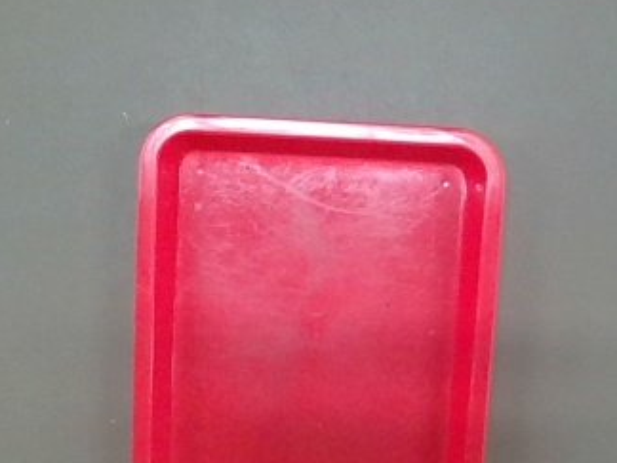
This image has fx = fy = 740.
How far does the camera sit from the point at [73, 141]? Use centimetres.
About 57.5 centimetres

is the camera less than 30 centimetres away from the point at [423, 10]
No

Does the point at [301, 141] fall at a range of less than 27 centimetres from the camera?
No

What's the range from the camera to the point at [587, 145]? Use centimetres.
About 55.6 centimetres

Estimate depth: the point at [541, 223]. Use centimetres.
About 56.0 centimetres

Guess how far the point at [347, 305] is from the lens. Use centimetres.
About 56.8 centimetres

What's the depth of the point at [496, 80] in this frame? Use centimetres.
About 55.8 centimetres

